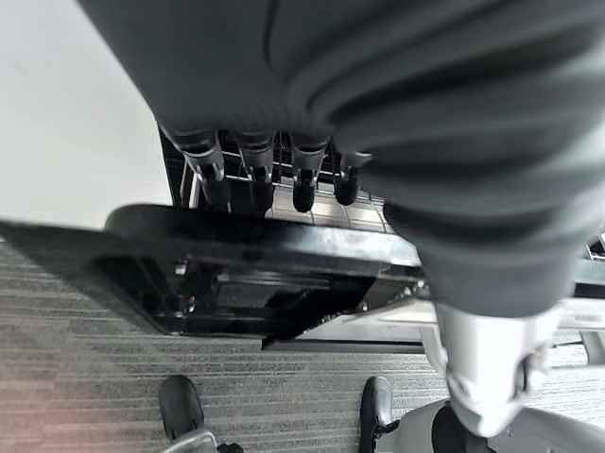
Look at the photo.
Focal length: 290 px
Operator: Report the depth value at pixel (86, 407).
Robot: The image puts pixel (86, 407) at a depth of 54.5 cm.
Operator: I want to know how far pixel (541, 419) is from the camera.
Robot: The distance from the camera to pixel (541, 419) is 30.6 cm.
Operator: Say which is more distant from the camera: pixel (278, 232) or pixel (472, 137).
Robot: Of pixel (278, 232) and pixel (472, 137), the more remote from the camera is pixel (278, 232).
Operator: Check whether pixel (280, 97) lies at a greater depth than pixel (320, 142). Yes or no?
Robot: No
Operator: I'd like the distance from the camera to pixel (537, 85).
Robot: The camera sees pixel (537, 85) at a depth of 4.3 cm.
Operator: Give an estimate of the distance between pixel (320, 142) and pixel (537, 85).
Robot: A straight line from pixel (320, 142) to pixel (537, 85) would be 10.3 cm long.
